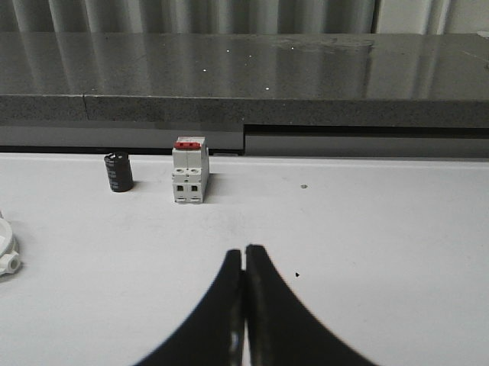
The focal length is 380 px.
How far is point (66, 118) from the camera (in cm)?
56.0
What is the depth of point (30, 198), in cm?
48.2
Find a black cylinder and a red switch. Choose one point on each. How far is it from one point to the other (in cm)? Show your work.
Black cylinder: pixel (118, 171), depth ≈ 47.9 cm
Red switch: pixel (189, 170), depth ≈ 45.6 cm
Offset in the image plane ≈ 9.4 cm
Depth offset = 47.9 − 45.6 = 2.3 cm
Total distance = √(offset in the image plane² + depth offset²) = √(9.4² + 2.3²) = 9.7 cm
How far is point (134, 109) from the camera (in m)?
0.546
